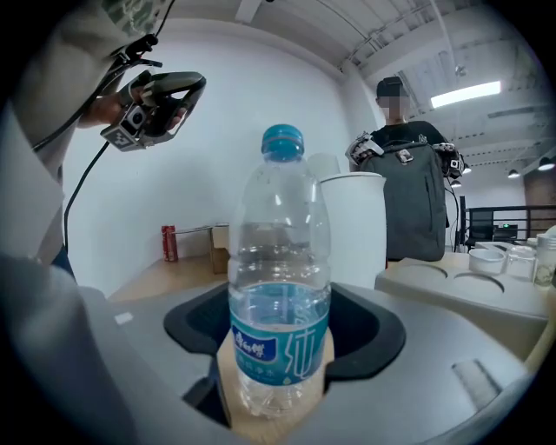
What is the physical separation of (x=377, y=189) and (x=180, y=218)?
0.672m

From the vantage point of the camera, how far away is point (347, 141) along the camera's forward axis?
1043 mm

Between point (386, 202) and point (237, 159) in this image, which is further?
point (237, 159)

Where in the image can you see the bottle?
[281, 260]

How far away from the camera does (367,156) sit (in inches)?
16.65

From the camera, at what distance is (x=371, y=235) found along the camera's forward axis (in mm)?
182

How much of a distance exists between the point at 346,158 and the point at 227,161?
0.966 meters

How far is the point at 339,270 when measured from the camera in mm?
190

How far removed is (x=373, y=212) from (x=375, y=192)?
3.3cm

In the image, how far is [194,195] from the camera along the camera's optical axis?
51.7cm

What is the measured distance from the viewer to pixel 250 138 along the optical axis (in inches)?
24.98

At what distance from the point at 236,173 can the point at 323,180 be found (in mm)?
514

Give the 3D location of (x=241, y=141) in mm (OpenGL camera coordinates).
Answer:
(-209, 412, -611)

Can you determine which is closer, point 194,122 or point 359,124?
point 194,122

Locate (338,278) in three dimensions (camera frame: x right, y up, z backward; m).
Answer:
(0.092, -0.094, -0.189)

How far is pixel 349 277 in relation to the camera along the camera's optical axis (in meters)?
0.184

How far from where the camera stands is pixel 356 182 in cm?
17.9
